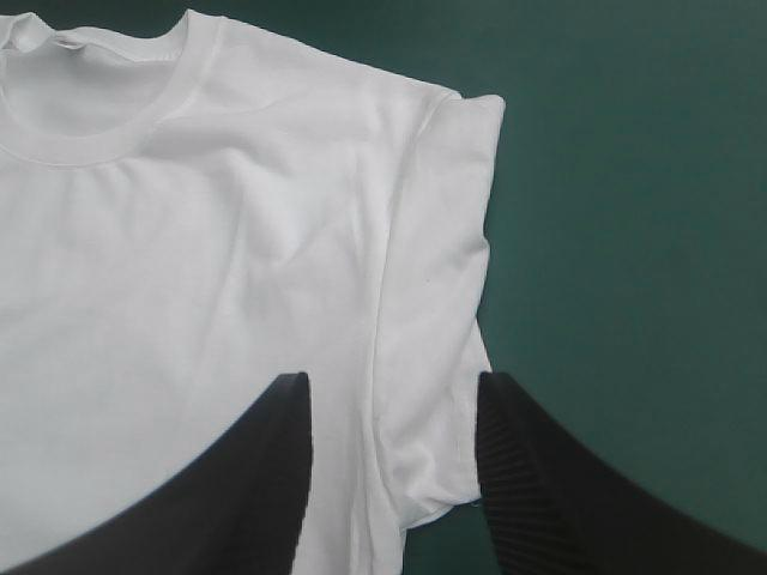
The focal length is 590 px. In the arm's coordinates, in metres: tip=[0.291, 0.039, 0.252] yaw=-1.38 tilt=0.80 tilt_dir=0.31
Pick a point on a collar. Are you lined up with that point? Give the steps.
Collar: pixel (132, 132)
Where the gripper would land if it went straight down: (424, 478)
Error right in the picture ≈ -0.182 m
Error up in the picture ≈ 0.205 m
Picture right, in the arm's axes = (cos(yaw), sin(yaw)) = (cos(-1.38), sin(-1.38)) = (0.190, -0.982)
Picture up, in the arm's axes = (-sin(yaw), cos(yaw)) = (0.982, 0.190)
Move = error right * picture right + error up * picture up = -0.182 * (0.190, -0.982) + 0.205 * (0.982, 0.190) = (0.167, 0.218) m
Goal = tip + move = (0.291, 0.039) + (0.167, 0.218) = (0.458, 0.257) m
Length of the move = sqrt(0.167^2 + 0.218^2) = 0.275 m
Lined up (within 0.02 m)? 0.275 >= 0.02, so no
